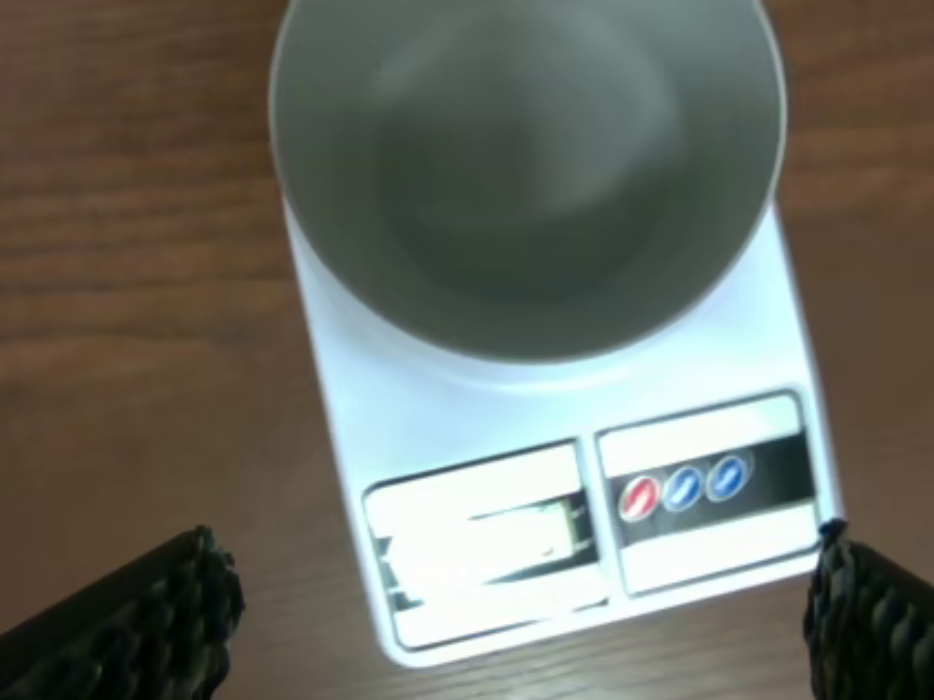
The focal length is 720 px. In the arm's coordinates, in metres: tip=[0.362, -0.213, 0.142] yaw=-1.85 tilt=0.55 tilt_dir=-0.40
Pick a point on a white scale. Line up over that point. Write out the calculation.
White scale: pixel (494, 453)
Spot straight below the gripper: (492, 474)
Gap right in the picture ≈ 0.000 m
Gap up in the picture ≈ 0.006 m
Picture right, in the arm's axes = (cos(yaw), sin(yaw)) = (cos(-1.85), sin(-1.85)) = (-0.276, -0.961)
Picture up, in the arm's axes = (-sin(yaw), cos(yaw)) = (0.961, -0.276)
Move = gap right × picture right + gap up × picture up = 0.000 × (-0.276, -0.961) + 0.006 × (0.961, -0.276) = (0.006, -0.002) m
Goal = tip + move = (0.362, -0.213) + (0.006, -0.002) = (0.368, -0.215) m
Distance to move = √(0.006² + (-0.002)²) = 0.006 m
Lined up before moving (within 0.02 m)? 0.006 < 0.02, so yes
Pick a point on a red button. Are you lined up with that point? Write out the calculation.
Red button: pixel (642, 490)
Spot straight below the gripper: (492, 474)
Gap right in the picture ≈ 0.047 m
Gap up in the picture ≈ -0.005 m
Picture right, in the arm's axes = (cos(yaw), sin(yaw)) = (cos(-1.85), sin(-1.85)) = (-0.276, -0.961)
Picture up, in the arm's axes = (-sin(yaw), cos(yaw)) = (0.961, -0.276)
Move = gap right × picture right + gap up × picture up = 0.047 × (-0.276, -0.961) + (-0.005) × (0.961, -0.276) = (-0.018, -0.044) m
Goal = tip + move = (0.362, -0.213) + (-0.018, -0.044) = (0.344, -0.257) m
Distance to move = √((-0.018)² + (-0.044)²) = 0.048 m
Lined up (within 0.02 m)? 0.048 ≥ 0.02, so no
